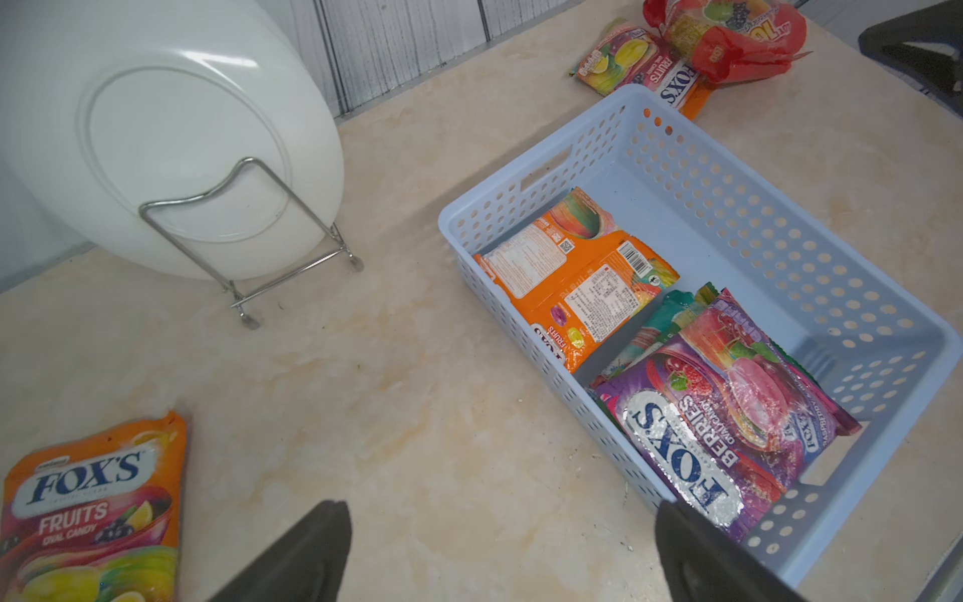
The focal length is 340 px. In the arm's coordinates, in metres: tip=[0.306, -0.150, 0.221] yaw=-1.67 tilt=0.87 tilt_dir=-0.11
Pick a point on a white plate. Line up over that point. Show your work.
White plate: pixel (145, 93)
Going straight down, the gripper lands at: (491, 483)
Offset right in the image ≈ -0.215 m
Offset up in the image ≈ 0.213 m
Image right, in the arm's axes = (cos(yaw), sin(yaw)) = (cos(-1.67), sin(-1.67)) = (-0.099, -0.995)
Image up, in the arm's axes = (-sin(yaw), cos(yaw)) = (0.995, -0.099)
Move = offset right * image right + offset up * image up = -0.215 * (-0.099, -0.995) + 0.213 * (0.995, -0.099) = (0.233, 0.193) m
New position = tip + move = (0.306, -0.150) + (0.233, 0.193) = (0.539, 0.043) m
Distance to move = sqrt(0.233^2 + 0.193^2) = 0.303 m
Lined up before moving (within 0.02 m)? 0.303 >= 0.02, so no
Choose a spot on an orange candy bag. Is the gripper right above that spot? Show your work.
Orange candy bag: pixel (580, 274)
Going straight down, the gripper lands at: (491, 483)
Offset right in the image ≈ 0.080 m
Offset up in the image ≈ 0.162 m
Image right, in the arm's axes = (cos(yaw), sin(yaw)) = (cos(-1.67), sin(-1.67)) = (-0.099, -0.995)
Image up, in the arm's axes = (-sin(yaw), cos(yaw)) = (0.995, -0.099)
Move = offset right * image right + offset up * image up = 0.080 * (-0.099, -0.995) + 0.162 * (0.995, -0.099) = (0.153, -0.096) m
New position = tip + move = (0.306, -0.150) + (0.153, -0.096) = (0.459, -0.246) m
Distance to move = sqrt(0.153^2 + (-0.096)^2) = 0.181 m
Lined up (within 0.02 m)? 0.181 >= 0.02, so no
